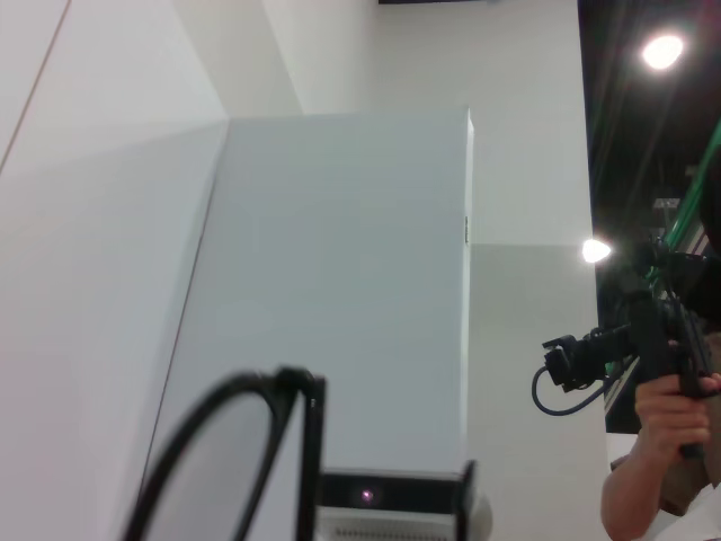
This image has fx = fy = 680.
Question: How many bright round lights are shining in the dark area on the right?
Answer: Two

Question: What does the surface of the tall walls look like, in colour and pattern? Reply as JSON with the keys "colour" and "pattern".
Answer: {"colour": "white", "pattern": "plain"}

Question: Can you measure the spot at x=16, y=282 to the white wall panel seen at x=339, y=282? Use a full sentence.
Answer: The real-world distance between the spot at x=16, y=282 and the white wall panel seen at x=339, y=282 is approximately 39.7 centimetres.

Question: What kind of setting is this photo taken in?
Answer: It is an indoor space with tall white walls and a dark ceiling with bright lights.

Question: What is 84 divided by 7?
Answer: 12

